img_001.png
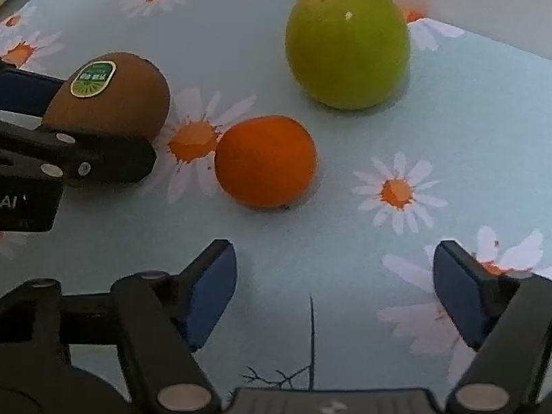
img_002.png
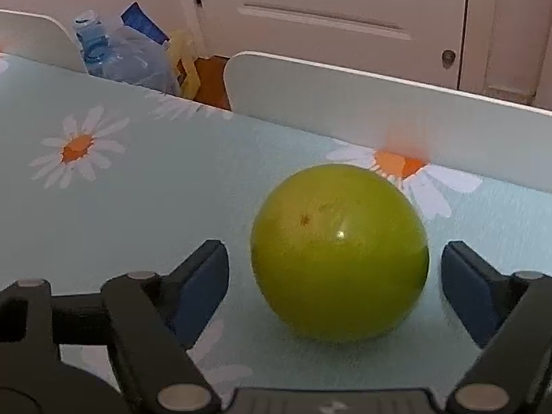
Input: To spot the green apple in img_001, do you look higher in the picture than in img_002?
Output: yes
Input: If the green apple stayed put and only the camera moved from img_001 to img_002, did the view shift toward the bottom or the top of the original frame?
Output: the top
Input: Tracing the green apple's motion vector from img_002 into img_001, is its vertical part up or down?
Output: up
